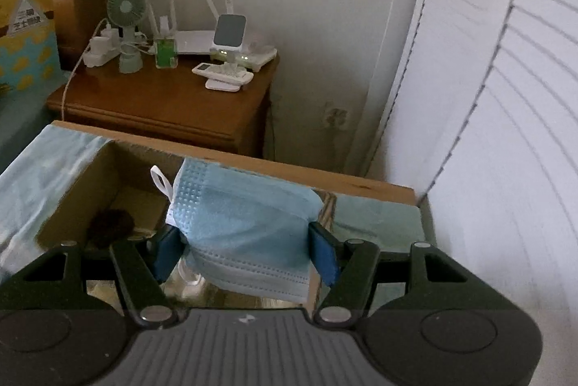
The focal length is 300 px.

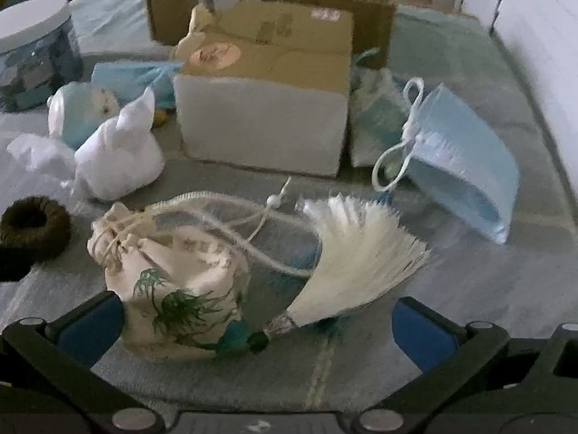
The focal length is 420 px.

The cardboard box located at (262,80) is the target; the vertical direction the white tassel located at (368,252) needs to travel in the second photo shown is up.
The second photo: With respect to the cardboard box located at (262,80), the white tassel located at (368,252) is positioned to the right in the frame.
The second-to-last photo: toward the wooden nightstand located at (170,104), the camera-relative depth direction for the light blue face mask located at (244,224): farther
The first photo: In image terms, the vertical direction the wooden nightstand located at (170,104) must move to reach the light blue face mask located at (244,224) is down.
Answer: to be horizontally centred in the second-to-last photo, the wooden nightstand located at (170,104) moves right.
